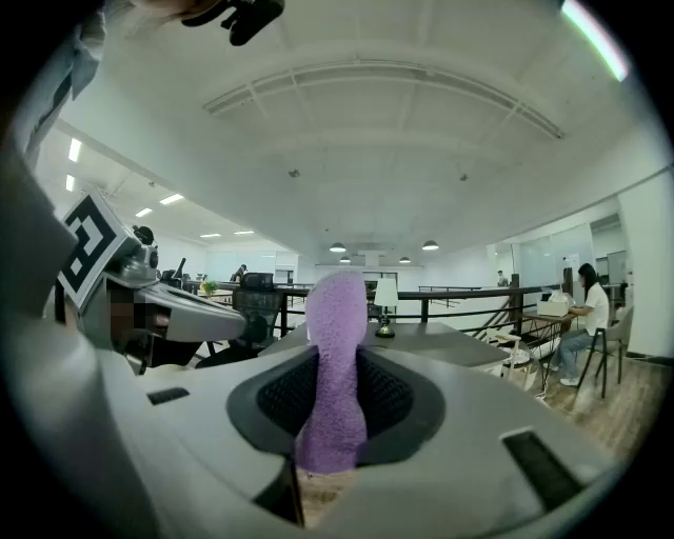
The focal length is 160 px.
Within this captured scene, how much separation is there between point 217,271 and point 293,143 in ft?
21.383

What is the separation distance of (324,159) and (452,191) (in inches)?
127.88

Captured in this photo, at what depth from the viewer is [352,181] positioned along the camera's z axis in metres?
3.480

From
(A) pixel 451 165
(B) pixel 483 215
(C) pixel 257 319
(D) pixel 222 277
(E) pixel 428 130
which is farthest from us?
(D) pixel 222 277

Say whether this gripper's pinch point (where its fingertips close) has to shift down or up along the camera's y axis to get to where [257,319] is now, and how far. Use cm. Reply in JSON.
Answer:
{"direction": "down", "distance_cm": 40.4}

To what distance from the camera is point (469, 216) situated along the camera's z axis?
3.677 metres

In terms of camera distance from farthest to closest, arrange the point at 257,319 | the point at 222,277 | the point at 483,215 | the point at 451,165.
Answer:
the point at 222,277 > the point at 483,215 > the point at 451,165 > the point at 257,319

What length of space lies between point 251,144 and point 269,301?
2868mm

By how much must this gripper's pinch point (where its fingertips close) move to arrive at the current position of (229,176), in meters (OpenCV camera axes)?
(-1.819, -1.557, 2.012)

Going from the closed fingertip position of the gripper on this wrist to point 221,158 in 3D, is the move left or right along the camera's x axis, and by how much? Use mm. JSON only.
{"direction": "left", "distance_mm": 1808}

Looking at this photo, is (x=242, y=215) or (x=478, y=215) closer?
(x=242, y=215)

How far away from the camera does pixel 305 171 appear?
309.9cm

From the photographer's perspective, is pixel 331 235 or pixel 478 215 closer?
pixel 478 215

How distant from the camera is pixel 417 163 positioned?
2725mm

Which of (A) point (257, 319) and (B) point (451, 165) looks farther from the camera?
(B) point (451, 165)

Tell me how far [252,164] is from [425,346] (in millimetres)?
3568

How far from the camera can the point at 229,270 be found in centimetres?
618.9

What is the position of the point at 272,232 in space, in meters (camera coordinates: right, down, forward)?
(-1.692, -0.878, 3.805)

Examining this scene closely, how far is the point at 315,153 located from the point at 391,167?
158.4 cm

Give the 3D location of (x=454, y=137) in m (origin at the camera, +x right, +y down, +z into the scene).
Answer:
(1.989, -2.231, 1.907)

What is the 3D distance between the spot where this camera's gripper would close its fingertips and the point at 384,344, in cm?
85.4

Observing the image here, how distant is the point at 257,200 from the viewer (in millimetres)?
2959

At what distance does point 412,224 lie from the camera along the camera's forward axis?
17.395 feet

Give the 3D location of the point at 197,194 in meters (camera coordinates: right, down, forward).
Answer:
(-2.043, -1.049, 1.722)

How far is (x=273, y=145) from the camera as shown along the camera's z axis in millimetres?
2369

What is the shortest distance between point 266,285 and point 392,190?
373.2 cm

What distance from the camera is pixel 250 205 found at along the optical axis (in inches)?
111.48
